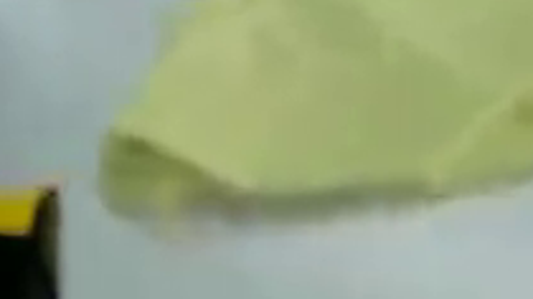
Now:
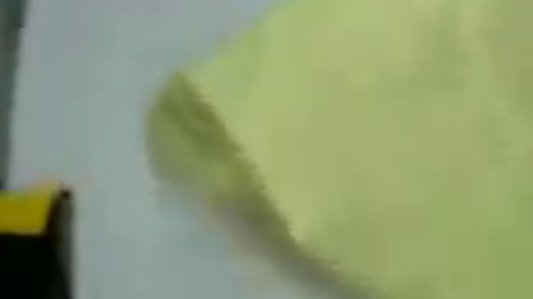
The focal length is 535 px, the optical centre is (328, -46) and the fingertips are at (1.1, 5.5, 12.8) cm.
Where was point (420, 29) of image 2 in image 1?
[248, 44]
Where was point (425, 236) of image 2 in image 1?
[321, 142]
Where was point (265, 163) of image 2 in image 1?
[197, 154]
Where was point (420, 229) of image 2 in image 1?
[315, 140]
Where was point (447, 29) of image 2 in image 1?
[267, 35]
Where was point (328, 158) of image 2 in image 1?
[233, 135]
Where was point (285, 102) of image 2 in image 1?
[185, 117]
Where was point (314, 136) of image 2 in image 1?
[216, 128]
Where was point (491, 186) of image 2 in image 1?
[348, 95]
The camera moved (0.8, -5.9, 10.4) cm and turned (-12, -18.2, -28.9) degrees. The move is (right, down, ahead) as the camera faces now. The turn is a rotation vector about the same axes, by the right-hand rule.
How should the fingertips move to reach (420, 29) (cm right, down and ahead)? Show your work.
Match in image 1: (248, 44)
Lens distortion: small
Without the rotation = (248, 44) rotated by (12, 18.2, 28.9) degrees = (407, -72)
Disparity in y = -72 - 29 = -101 px
Pixels from centre = -72 - (-46) = -26 px
Depth = (focal length * move down - pixels from centre * move ahead) / disparity = (535 * (-5.9) - (-26) * 10.4) / (-101) = (-3156.5 - (-270.4)) / (-101) = -2886.1 / (-101) = 28.6 cm
Right of the camera = (x - centre x) * depth / focal length = (420 - 328) * 28.6 / 535 = 4.9 cm
Down from the camera = (y - centre y) * depth / focal length = (29 - (-46)) * 28.6 / 535 = 4.0 cm
Offset = (right, down, depth) - fingertips = (4.9, 4.0, 28.6) - (1.1, 5.5, 12.8) = (3.8, -1.5, 15.8) cm
Is that point where the fingertips would close? no
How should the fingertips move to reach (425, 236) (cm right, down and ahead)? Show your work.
Match in image 1: (321, 142)
Lens distortion: too large to triangulate
Depth ≈ 18.9 cm
Right of the camera ≈ 3.8 cm
Down from the camera ≈ 11.2 cm
Offset = (right, down, depth) - fingertips = (3.8, 11.2, 18.9) - (1.1, 5.5, 12.8) = (2.7, 5.7, 6.1) cm
Is that point where the fingertips would close? no
